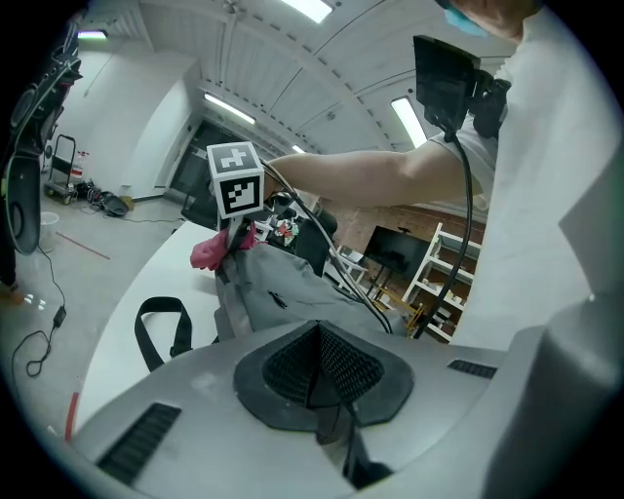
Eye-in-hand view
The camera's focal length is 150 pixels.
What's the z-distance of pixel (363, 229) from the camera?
3.80 metres.
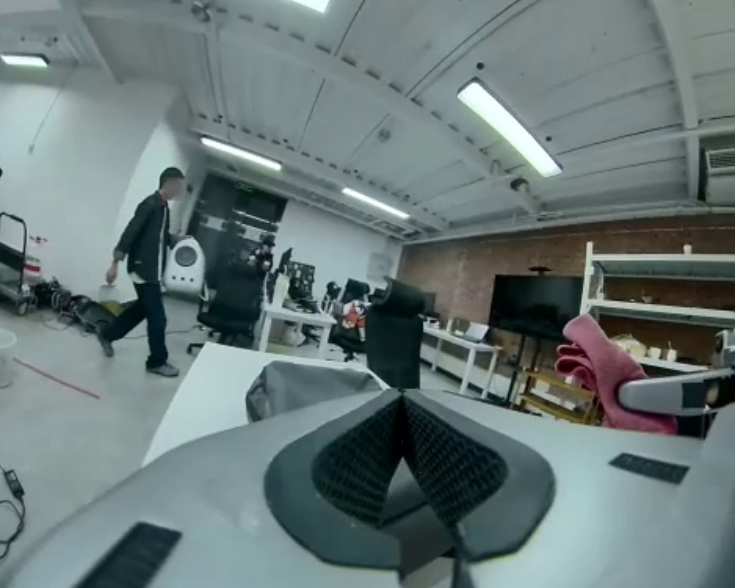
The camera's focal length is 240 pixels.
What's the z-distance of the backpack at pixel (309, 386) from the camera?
0.47 metres.
